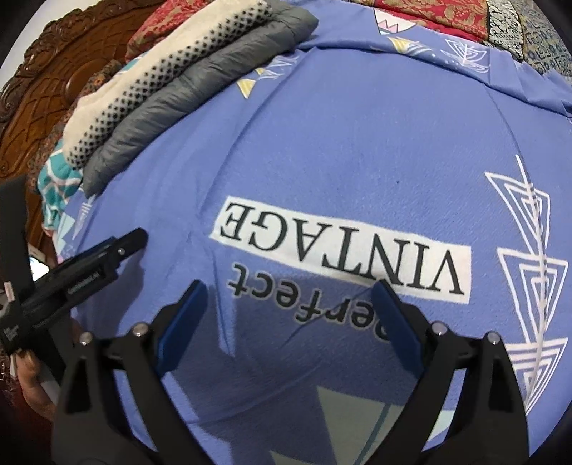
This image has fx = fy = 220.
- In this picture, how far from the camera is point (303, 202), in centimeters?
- 13.9 cm
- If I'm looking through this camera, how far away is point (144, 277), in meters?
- 0.144 m
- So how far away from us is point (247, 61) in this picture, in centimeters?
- 25.5 cm
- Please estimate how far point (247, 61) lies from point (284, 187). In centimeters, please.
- 25.1 cm
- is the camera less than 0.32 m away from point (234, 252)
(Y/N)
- Y
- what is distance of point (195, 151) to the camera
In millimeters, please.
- 200 mm
